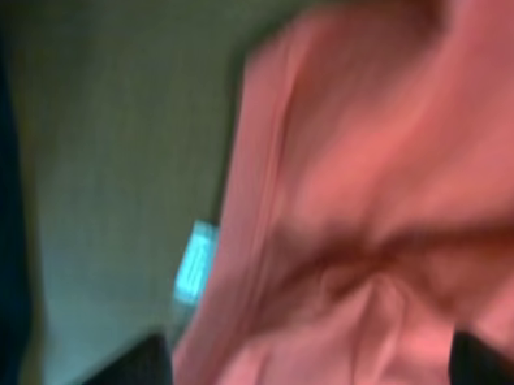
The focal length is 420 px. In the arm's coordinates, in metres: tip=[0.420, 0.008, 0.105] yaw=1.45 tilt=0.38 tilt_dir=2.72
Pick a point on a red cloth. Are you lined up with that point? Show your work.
Red cloth: pixel (478, 182)
Spot straight below the gripper: (285, 248)
Offset right in the image ≈ 0.100 m
Offset up in the image ≈ 0.032 m
Image right, in the arm's axes = (cos(yaw), sin(yaw)) = (cos(1.45), sin(1.45)) = (0.121, 0.993)
Image up, in the arm's axes = (-sin(yaw), cos(yaw)) = (-0.993, 0.121)
Move = offset right * image right + offset up * image up = 0.100 * (0.121, 0.993) + 0.032 * (-0.993, 0.121) = (-0.020, 0.103) m
New position = tip + move = (0.420, 0.008) + (-0.020, 0.103) = (0.400, 0.111) m
Length of the move = sqrt((-0.020)^2 + 0.103^2) = 0.105 m
Lined up (within 0.02 m)? 0.105 >= 0.02, so no
